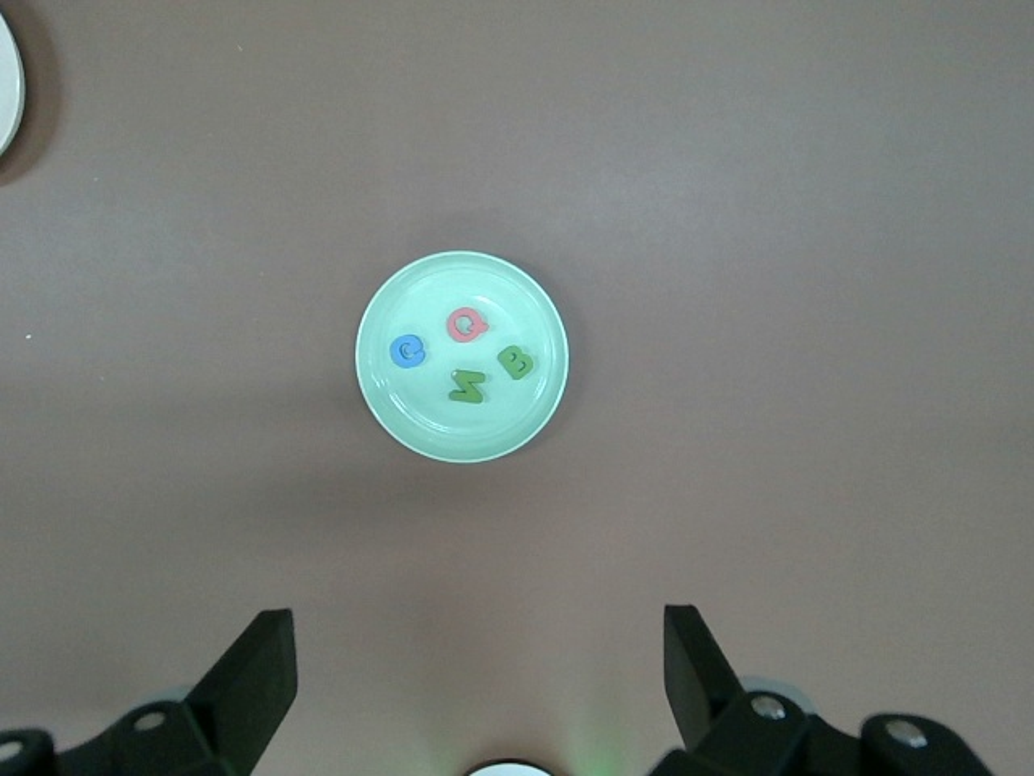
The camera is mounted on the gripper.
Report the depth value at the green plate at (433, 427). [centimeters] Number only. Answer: 61.0
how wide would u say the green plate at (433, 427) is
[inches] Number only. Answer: 7.8
